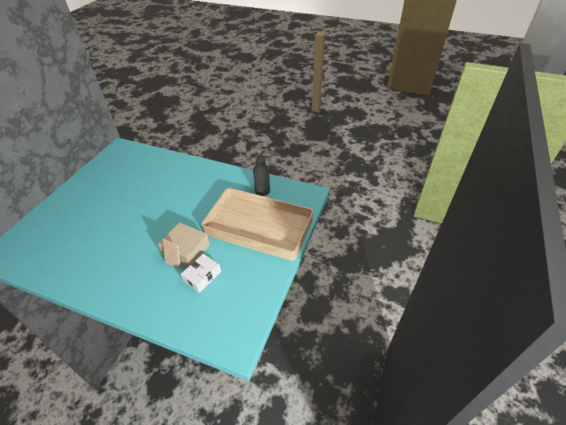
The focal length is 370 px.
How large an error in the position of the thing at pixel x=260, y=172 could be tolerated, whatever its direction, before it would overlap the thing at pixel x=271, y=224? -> 35mm
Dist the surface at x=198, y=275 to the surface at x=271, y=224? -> 270mm
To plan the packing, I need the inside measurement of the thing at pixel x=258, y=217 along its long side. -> 279mm
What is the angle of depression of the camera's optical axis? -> 46 deg
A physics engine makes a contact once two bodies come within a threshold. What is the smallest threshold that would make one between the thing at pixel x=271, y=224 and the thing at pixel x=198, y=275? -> 81mm
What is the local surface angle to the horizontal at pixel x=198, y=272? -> 0 deg
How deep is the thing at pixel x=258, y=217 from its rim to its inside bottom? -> 35mm
